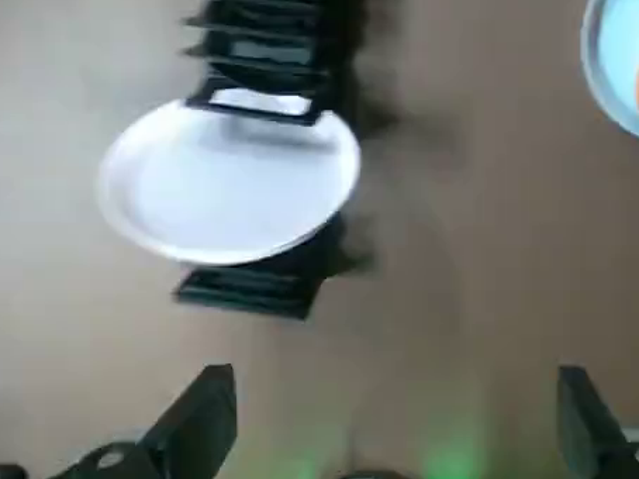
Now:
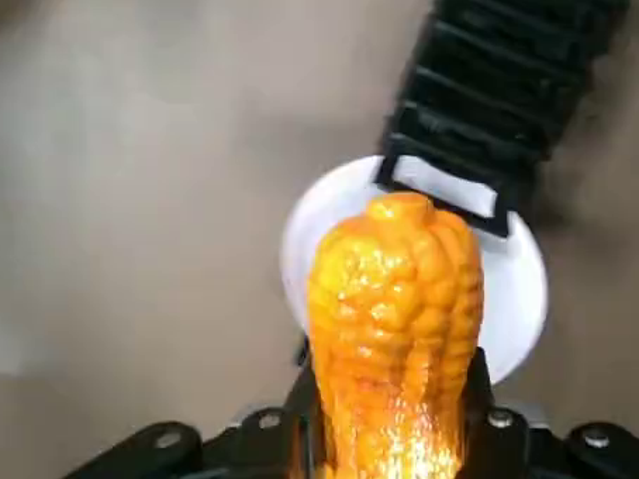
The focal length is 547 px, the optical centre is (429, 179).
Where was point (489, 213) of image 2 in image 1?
[301, 112]
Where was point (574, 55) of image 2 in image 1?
out of view
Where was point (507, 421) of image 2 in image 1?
on the gripper
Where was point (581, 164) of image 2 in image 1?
[389, 61]
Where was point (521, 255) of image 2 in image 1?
[342, 148]
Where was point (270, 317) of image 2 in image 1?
[171, 283]
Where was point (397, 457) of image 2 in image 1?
out of view
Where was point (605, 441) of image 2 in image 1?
on the gripper
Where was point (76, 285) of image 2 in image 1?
out of view
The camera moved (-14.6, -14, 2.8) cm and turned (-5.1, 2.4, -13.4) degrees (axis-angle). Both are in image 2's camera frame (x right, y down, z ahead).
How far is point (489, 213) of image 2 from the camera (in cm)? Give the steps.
Match in image 1: (301, 112)
Lens distortion: small
Without the rotation = (301, 112) rotated by (5.1, -2.4, 13.4) degrees = (300, 30)
Disparity in x = 300 − 489 = -189 px
Pixels from centre = 300 − 429 = -129 px
Depth = (focal length × move right − pixels from centre × move ahead) / disparity = (547 × (-14.6) − (-129) × 2.8) / (-189) = (-7986.2 − (-361.2)) / (-189) = -7625 / (-189) = 40.3 cm
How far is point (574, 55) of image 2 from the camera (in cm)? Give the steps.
Match in image 1: out of view, so can't triangulate
Depth ≈ 38.1 cm
